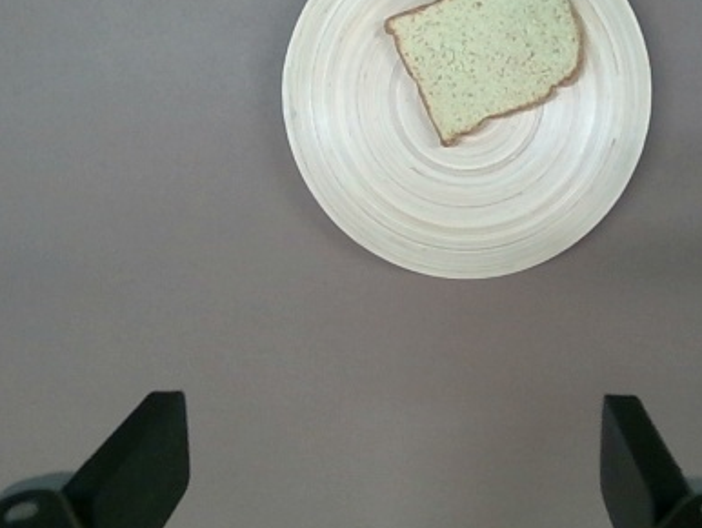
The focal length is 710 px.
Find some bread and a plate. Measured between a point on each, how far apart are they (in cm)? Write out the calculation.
Bread: pixel (488, 51), depth ≈ 58.0 cm
Plate: pixel (491, 206), depth ≈ 61.1 cm
Gap across the image ≈ 12.9 cm
Depth gap = 61.1 − 58.0 = 3.1 cm
Straight-line distance = √(gap across the image² + depth gap²) = √(12.9² + 3.1²) = 13.3 cm
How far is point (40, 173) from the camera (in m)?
0.64
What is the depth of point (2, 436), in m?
0.68
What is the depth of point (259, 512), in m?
0.67
